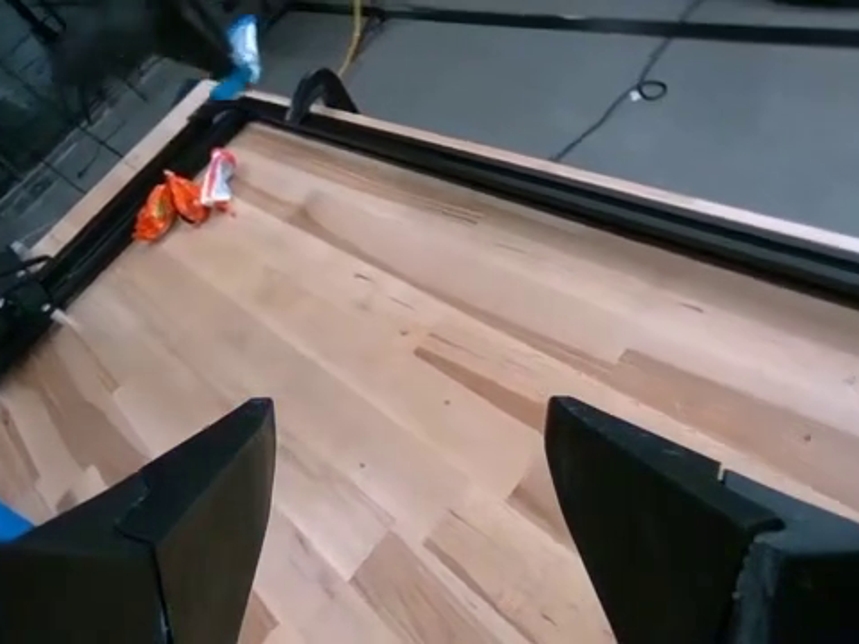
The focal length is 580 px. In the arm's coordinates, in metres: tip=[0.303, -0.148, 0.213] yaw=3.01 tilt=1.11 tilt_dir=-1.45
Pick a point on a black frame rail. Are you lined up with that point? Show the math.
Black frame rail: pixel (532, 179)
Where the gripper would land if it went straight down: below the picture
Error right in the picture ≈ 0.027 m
Error up in the picture ≈ 0.297 m
Picture right, in the arm's axes = (cos(yaw), sin(yaw)) = (cos(3.01), sin(3.01)) = (-0.991, 0.131)
Picture up, in the arm's axes = (-sin(yaw), cos(yaw)) = (-0.131, -0.991)
Move = error right × picture right + error up × picture up = 0.027 × (-0.991, 0.131) + 0.297 × (-0.131, -0.991) = (-0.066, -0.291) m
Target = tip + move = (0.303, -0.148) + (-0.066, -0.291) = (0.237, -0.439) m
Length of the move = √((-0.066)² + (-0.291)²) = 0.298 m
Lined up (within 0.02 m)? 0.298 ≥ 0.02, so no
